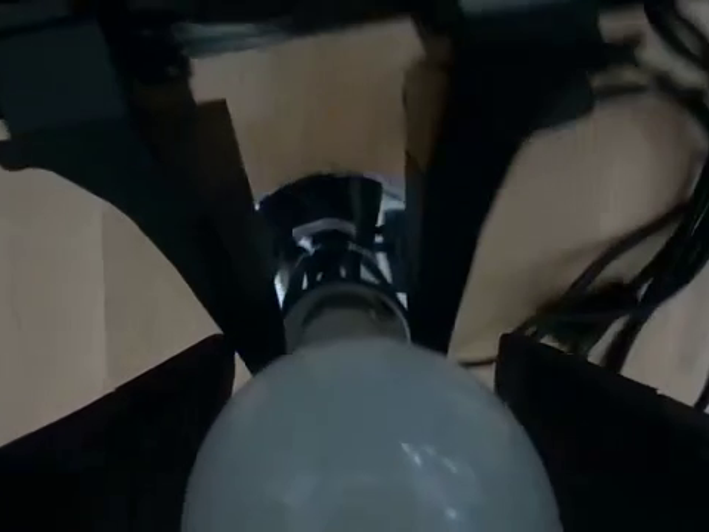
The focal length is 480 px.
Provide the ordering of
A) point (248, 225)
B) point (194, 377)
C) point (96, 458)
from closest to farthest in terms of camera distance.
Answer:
point (96, 458) → point (194, 377) → point (248, 225)

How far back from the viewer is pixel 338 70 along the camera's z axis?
7.58 inches

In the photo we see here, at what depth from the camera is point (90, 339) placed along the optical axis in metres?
0.206

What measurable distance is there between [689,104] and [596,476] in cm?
18.6

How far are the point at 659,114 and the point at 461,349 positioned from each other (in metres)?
0.126

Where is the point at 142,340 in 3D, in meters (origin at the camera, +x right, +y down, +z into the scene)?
(-0.095, 0.033, 0.207)

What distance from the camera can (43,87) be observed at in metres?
0.059

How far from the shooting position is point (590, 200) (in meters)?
0.208

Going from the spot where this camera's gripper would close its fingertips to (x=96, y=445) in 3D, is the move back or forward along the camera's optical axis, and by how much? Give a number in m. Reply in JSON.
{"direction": "back", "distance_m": 0.053}

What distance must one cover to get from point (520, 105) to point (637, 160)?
0.164m

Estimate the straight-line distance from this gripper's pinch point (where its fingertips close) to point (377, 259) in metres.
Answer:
0.089

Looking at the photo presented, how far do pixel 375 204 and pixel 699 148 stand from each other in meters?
0.135

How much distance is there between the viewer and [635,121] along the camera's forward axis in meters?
0.203

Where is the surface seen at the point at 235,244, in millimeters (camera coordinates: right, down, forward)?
(-23, -4, 91)

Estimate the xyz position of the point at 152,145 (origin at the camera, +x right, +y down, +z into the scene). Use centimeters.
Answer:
(-3.0, -1.8, 6.9)

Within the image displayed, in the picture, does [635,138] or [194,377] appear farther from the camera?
[635,138]

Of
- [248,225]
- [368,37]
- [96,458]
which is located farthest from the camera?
[368,37]

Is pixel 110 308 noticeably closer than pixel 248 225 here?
No

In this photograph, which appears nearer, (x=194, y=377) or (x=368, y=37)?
(x=194, y=377)

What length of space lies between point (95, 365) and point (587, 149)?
233 millimetres

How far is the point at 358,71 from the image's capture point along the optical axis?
193 millimetres

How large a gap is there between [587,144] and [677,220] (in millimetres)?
52

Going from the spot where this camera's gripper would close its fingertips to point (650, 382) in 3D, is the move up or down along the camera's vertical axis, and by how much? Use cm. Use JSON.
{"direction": "down", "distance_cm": 3.3}

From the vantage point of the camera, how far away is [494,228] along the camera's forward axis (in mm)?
208

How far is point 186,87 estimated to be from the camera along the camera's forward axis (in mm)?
89

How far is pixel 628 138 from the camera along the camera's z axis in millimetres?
204

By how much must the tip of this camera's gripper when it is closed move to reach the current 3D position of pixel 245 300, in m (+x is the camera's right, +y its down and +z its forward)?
(-0.023, -0.012, -0.018)
